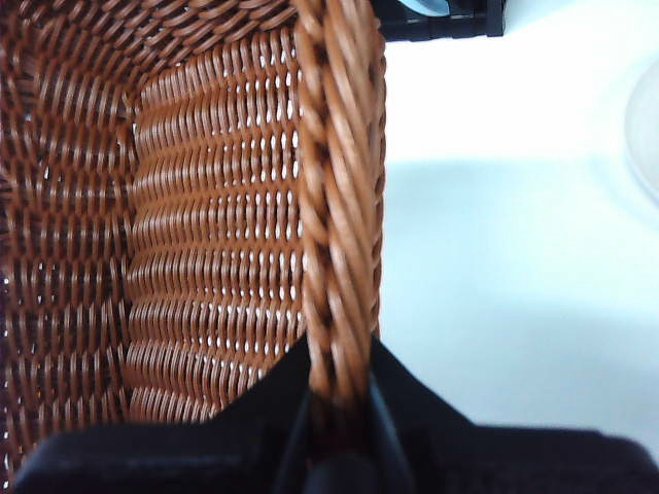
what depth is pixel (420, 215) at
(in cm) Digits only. 41.0
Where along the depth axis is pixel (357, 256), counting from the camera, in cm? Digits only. 9.5
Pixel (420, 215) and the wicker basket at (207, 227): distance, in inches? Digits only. 9.2
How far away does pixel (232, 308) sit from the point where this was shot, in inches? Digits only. 8.0
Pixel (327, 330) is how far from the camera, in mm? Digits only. 96
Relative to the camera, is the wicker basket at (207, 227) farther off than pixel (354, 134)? Yes.
